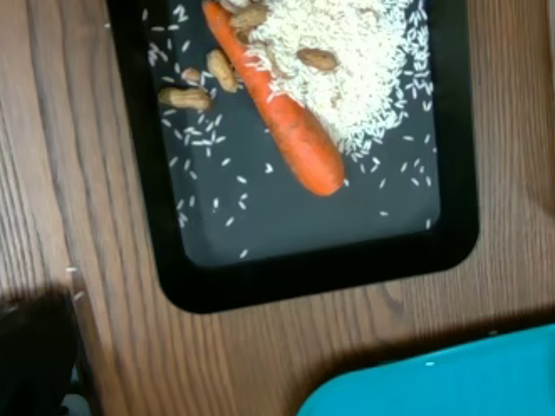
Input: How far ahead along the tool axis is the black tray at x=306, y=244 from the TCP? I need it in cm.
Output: 20.9 centimeters
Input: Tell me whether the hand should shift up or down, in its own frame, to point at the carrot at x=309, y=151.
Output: Down
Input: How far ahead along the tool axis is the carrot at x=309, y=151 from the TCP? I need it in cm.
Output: 20.4 centimeters
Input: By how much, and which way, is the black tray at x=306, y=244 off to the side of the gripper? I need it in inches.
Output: Left 0.7 inches
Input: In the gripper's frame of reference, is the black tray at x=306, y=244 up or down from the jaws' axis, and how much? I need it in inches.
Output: Down 5.6 inches
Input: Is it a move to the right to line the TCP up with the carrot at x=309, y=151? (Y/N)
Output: N
